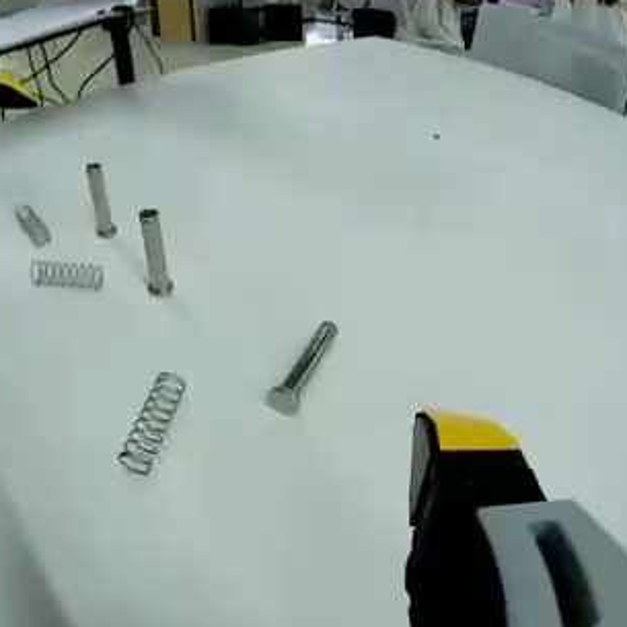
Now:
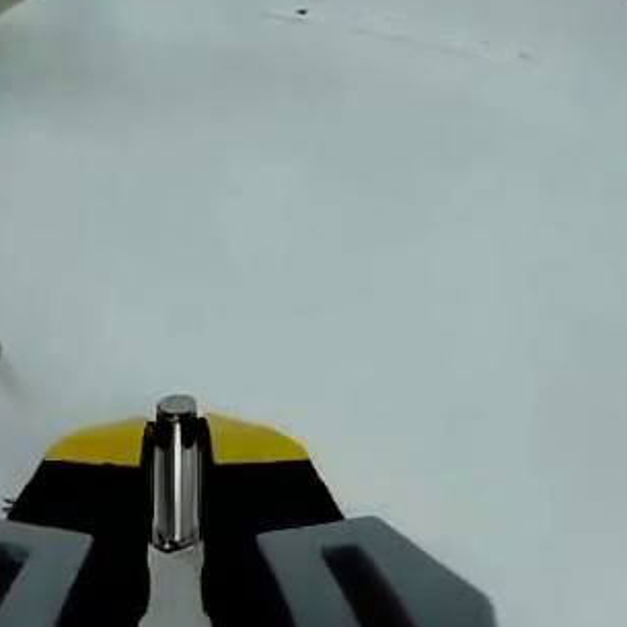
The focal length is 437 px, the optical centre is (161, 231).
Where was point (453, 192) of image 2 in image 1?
[517, 277]
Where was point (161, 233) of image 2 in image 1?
[312, 251]
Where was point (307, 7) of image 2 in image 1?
[443, 134]
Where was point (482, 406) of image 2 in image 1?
[510, 406]
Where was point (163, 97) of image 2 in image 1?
[324, 169]
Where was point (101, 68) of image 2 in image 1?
[277, 136]
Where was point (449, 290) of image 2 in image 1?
[500, 332]
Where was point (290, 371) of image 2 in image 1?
[386, 349]
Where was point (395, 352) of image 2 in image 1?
[457, 357]
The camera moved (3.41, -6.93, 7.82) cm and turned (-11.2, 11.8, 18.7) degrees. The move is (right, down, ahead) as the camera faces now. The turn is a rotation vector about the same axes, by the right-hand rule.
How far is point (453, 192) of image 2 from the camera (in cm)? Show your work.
Same point in image 1: (517, 277)
Lens distortion: too large to triangulate
Depth: about 19.5 cm
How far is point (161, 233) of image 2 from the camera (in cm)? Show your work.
Same point in image 1: (312, 251)
Lens distortion: small
Corrected for the turn = (312, 251) rotated by (11.2, -11.8, -18.7) degrees = (205, 133)
Shift in y = 133 - 233 = -100 px
Pixels from centre = 133 - 231 = -98 px
Depth = (focal length * move down - pixels from centre * move ahead) / shift = (437 * (-6.93) - (-98) * 7.82) / (-100) = (-3028.41 - (-766.36)) / (-100) = -2262.05 / (-100) = 22.6 cm
